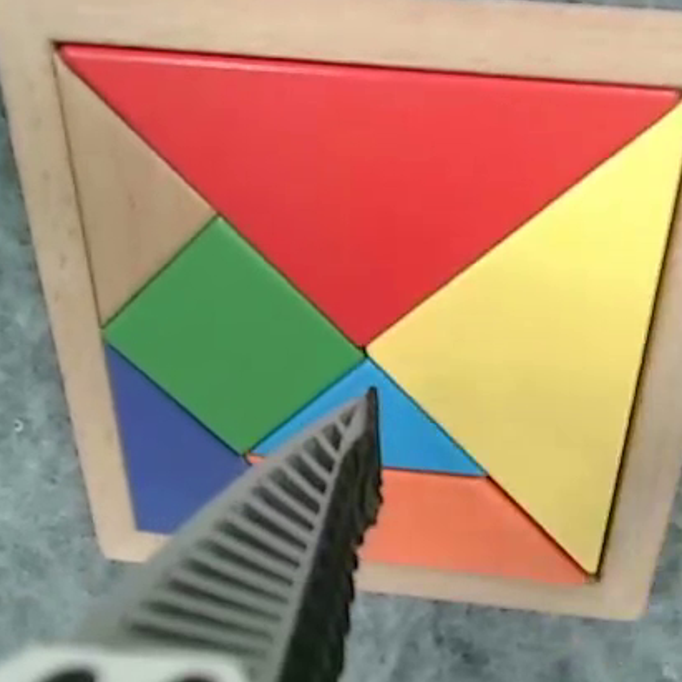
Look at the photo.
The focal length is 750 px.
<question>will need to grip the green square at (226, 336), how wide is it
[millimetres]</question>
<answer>Probably around 36 millimetres.</answer>
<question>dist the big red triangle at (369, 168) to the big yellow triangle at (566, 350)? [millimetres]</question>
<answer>Estimated: 48 millimetres.</answer>
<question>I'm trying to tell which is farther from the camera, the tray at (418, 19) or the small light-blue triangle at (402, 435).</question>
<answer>That would be the small light-blue triangle.</answer>
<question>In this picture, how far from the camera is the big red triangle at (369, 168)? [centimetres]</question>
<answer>12.2 centimetres.</answer>
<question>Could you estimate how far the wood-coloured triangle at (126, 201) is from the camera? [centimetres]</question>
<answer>Maybe 12.9 centimetres.</answer>
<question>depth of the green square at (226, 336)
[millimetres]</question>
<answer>Close to 139 millimetres.</answer>
